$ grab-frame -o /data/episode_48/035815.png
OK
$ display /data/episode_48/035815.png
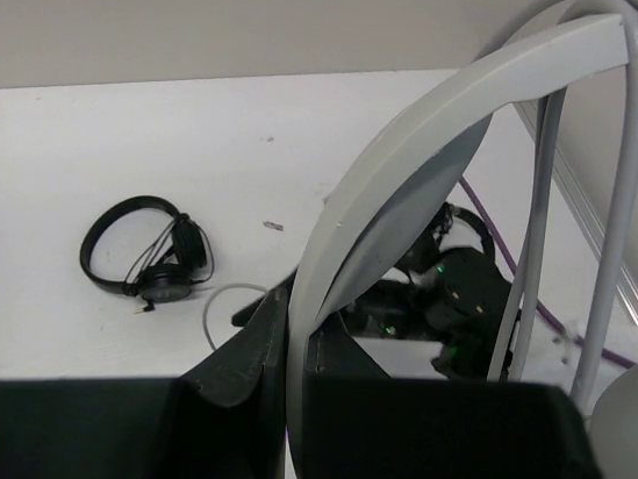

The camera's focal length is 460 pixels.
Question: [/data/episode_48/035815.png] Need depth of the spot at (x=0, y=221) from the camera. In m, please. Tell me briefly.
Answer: Its depth is about 0.626 meters.

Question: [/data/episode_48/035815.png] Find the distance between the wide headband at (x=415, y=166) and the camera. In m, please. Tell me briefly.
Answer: I'd estimate 0.090 meters.

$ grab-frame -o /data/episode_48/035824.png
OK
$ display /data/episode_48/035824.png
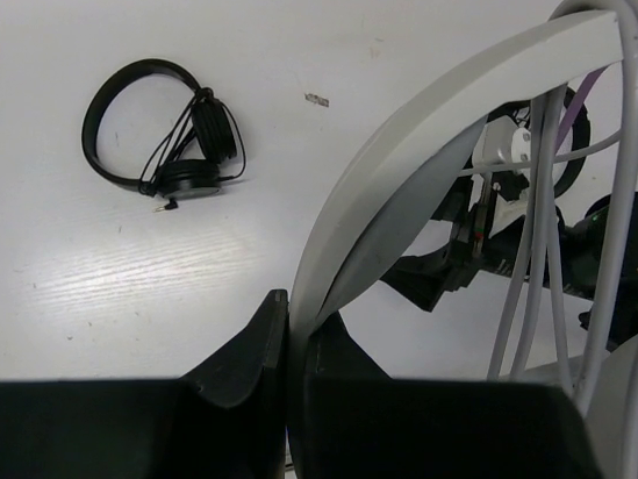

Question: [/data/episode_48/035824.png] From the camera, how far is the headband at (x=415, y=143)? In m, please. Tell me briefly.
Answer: I'd say 0.092 meters.

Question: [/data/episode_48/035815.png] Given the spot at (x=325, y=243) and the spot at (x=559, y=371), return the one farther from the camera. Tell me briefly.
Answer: The farther one is the spot at (x=559, y=371).

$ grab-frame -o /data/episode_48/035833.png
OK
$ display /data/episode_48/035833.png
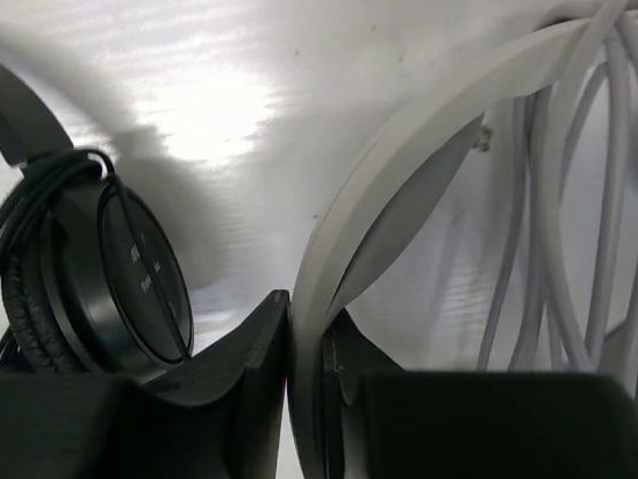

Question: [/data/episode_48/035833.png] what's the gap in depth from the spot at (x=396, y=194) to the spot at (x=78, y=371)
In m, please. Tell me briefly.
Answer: About 0.024 meters further away.

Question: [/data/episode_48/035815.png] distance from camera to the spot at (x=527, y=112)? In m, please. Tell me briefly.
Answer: That's 0.944 meters.

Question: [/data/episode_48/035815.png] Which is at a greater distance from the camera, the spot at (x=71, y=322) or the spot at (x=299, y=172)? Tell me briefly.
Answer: The farther one is the spot at (x=299, y=172).

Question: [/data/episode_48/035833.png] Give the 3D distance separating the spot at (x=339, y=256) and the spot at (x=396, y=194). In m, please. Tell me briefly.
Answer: It's about 0.019 meters.

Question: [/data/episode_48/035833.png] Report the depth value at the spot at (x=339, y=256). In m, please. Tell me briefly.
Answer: Its depth is about 0.106 meters.

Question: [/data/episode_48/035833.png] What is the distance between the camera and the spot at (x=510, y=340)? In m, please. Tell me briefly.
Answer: Somewhere near 0.203 meters.

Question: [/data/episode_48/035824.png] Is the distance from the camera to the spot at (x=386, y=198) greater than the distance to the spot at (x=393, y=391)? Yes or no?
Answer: yes

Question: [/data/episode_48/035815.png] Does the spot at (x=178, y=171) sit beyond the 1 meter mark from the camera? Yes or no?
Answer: no

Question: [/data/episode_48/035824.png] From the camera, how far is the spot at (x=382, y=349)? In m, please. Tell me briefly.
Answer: About 0.554 meters.

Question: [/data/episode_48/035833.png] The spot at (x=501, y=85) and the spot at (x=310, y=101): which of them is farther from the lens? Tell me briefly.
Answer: I'd go with the spot at (x=310, y=101).

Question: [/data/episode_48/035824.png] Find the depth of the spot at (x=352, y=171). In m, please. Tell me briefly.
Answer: 0.101 meters or so.

